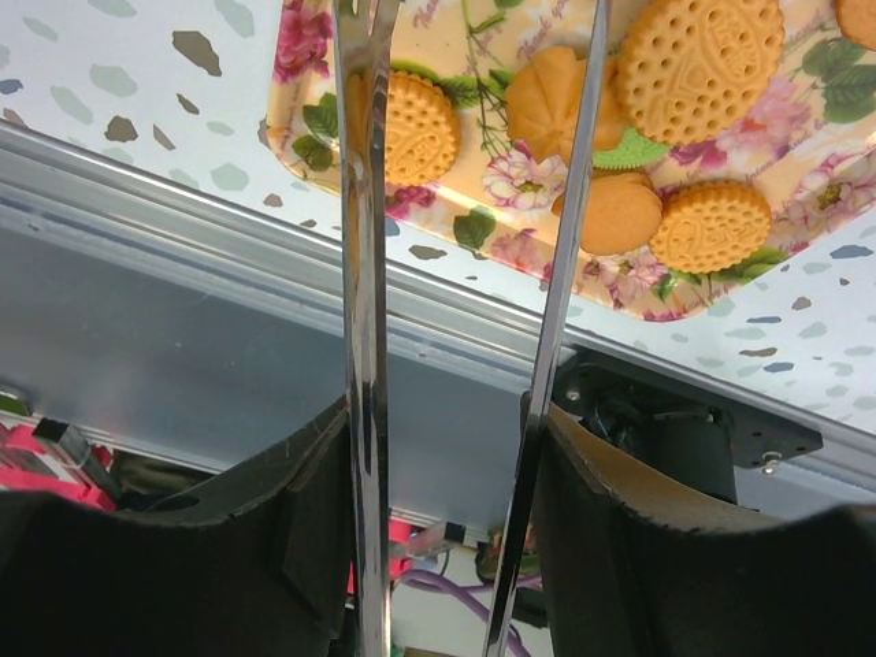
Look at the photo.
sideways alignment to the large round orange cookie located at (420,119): 1 centimeter to the left
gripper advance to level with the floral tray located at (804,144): 10 centimeters
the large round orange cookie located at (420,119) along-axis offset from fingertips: 10 centimeters
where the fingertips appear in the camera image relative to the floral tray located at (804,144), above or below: below
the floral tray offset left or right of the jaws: 13 centimeters to the right
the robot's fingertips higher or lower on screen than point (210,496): higher
